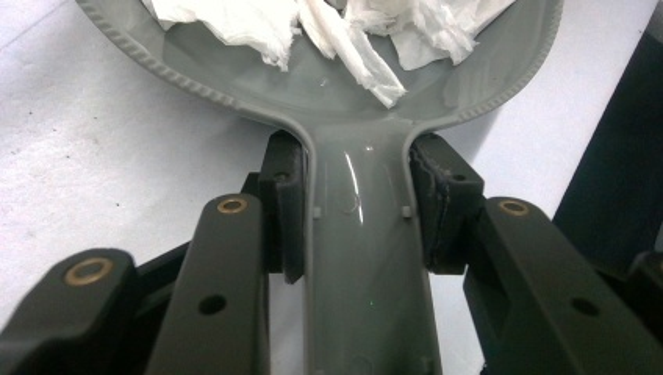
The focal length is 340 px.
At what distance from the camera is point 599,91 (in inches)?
6.56

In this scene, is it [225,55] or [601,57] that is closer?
[225,55]

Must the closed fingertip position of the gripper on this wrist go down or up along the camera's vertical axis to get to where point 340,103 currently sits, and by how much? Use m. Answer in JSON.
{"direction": "up", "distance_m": 0.032}

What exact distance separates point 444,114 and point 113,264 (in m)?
0.10

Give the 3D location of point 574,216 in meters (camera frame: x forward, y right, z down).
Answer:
(0.147, 0.106, 0.013)

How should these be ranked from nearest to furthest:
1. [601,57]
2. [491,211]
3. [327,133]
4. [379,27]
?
[491,211] < [327,133] < [379,27] < [601,57]

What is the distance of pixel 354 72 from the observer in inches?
4.80

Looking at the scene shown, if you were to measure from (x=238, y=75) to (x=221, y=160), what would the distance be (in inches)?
1.18

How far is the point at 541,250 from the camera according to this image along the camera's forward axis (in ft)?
0.21

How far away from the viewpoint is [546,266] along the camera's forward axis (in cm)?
6.1

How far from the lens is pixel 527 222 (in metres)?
0.07

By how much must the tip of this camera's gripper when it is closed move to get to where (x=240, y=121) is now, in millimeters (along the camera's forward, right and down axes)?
(8, -42, -25)

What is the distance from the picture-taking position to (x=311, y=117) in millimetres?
113

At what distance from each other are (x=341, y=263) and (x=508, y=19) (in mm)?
115

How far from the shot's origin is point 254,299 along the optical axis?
2.16 inches

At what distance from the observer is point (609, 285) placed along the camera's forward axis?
69mm

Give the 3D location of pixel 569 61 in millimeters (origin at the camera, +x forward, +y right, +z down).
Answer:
(166, 117, -62)

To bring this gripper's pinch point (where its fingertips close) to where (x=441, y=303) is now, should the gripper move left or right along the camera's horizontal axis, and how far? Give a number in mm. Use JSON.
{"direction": "right", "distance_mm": 31}

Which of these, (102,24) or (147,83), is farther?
(147,83)

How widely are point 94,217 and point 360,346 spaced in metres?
0.09

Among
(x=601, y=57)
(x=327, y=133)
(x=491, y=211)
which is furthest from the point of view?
(x=601, y=57)

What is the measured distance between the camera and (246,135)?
120mm

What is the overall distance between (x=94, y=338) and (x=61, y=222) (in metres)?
0.07

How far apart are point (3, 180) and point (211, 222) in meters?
0.08

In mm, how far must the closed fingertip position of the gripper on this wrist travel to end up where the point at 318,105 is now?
36

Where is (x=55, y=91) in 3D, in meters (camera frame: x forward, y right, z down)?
(0.111, -0.091, -0.032)

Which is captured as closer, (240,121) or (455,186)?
(455,186)
